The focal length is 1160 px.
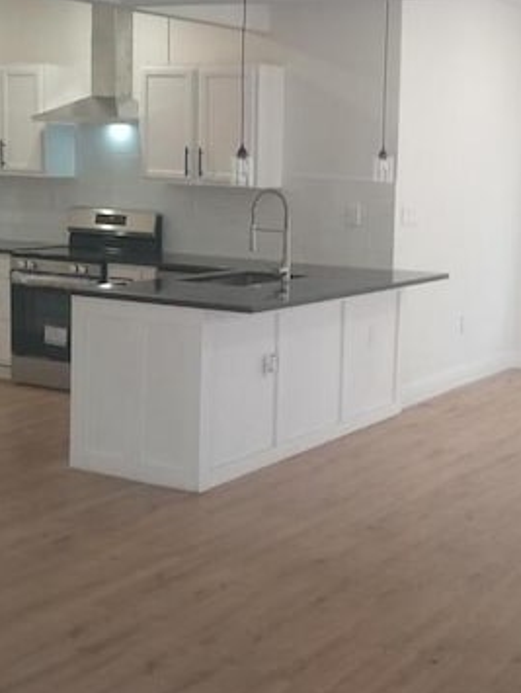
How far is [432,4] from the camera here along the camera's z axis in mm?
7317

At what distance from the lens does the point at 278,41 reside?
7.52 meters

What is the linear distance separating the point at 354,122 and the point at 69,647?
433cm

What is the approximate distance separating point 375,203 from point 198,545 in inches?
122

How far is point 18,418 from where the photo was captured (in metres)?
7.08

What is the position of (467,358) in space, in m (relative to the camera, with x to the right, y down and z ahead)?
(1.52, 0.09, 8.41)

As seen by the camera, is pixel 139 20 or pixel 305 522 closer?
pixel 305 522

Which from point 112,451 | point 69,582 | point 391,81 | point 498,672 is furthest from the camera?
point 391,81

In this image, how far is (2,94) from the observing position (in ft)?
27.1

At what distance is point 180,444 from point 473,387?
3.34 meters

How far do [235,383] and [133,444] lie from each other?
1.90 ft

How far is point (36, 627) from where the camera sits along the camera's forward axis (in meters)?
4.00

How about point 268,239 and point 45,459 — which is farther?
point 268,239

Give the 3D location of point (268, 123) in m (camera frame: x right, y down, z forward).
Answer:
(0.05, -1.41, 7.32)

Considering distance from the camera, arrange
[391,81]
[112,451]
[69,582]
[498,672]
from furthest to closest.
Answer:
1. [391,81]
2. [112,451]
3. [69,582]
4. [498,672]

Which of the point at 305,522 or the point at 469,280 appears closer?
the point at 305,522

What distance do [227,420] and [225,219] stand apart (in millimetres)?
2456

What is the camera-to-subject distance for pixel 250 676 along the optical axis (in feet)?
11.9

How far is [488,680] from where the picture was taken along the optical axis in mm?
3629

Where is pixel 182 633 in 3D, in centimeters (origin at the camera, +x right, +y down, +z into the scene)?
(-26, 97, 396)

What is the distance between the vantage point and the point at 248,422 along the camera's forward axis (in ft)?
19.3

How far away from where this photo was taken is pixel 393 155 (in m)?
7.11

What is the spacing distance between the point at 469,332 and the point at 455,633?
4.62 meters
